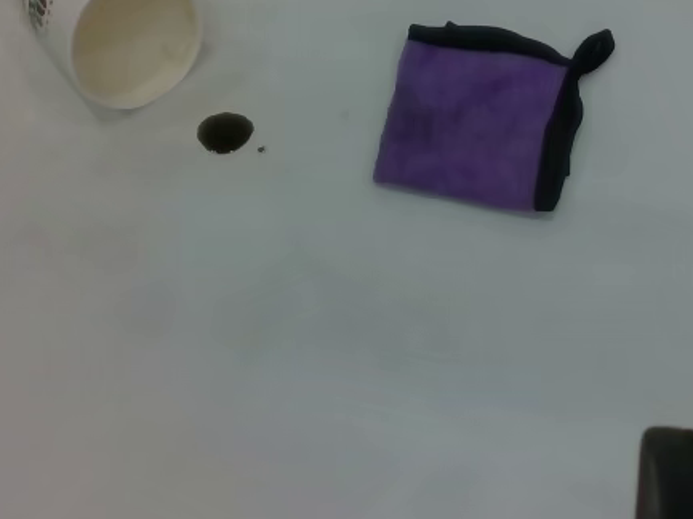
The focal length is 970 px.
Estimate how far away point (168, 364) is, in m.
0.518
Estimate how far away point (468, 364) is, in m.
0.509
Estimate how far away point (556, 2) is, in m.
0.643
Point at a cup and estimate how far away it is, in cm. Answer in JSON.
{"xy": [116, 24], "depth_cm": 60.6}
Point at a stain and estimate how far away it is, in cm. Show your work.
Location: (223, 132)
Edge pixels: (197, 132), (252, 132)
Size in pixels = 252 - 197 = 55 px
True size ≈ 3.4 cm
Distance = focal length · true size / size in pixels = 970 · 3.4 / 55 = 60.0 cm
